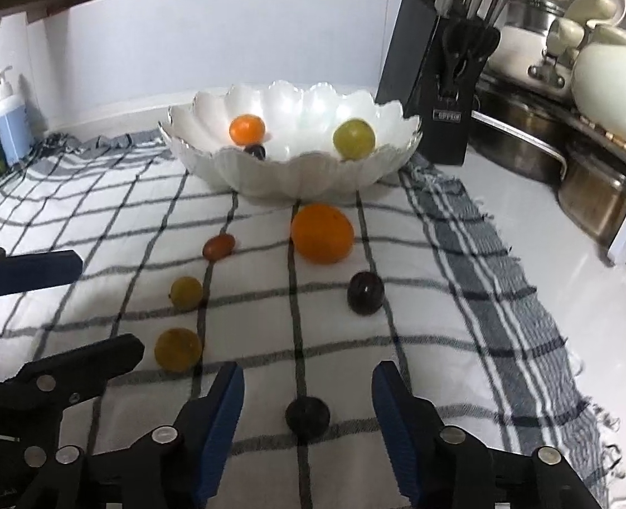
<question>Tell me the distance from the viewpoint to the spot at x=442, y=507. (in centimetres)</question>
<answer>5.8 cm</answer>
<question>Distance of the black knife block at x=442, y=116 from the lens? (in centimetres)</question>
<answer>38.8 cm</answer>
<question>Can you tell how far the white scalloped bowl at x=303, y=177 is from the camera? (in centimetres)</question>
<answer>26.9 cm</answer>
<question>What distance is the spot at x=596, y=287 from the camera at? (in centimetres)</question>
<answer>25.7 cm</answer>
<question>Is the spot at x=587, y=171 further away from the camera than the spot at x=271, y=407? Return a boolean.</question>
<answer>true</answer>
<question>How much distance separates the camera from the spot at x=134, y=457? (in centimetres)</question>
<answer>6.2 cm</answer>
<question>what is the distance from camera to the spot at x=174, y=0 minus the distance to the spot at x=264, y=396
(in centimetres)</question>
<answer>20.4 cm</answer>
